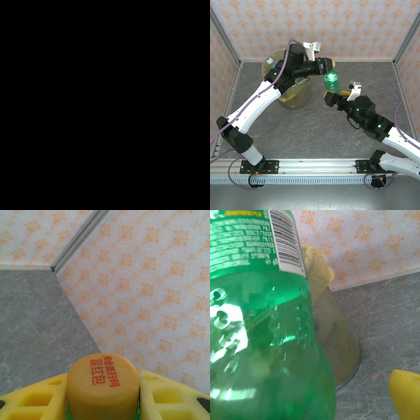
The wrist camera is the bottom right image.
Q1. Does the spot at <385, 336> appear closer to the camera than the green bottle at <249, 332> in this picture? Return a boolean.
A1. false

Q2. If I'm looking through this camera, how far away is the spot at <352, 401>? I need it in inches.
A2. Close to 15.0 in.

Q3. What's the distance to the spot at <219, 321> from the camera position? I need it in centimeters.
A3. Roughly 6.4 cm.

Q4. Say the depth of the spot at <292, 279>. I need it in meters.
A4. Approximately 0.077 m.

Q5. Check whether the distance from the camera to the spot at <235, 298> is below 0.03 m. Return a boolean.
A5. false

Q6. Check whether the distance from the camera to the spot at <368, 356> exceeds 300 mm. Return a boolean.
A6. true

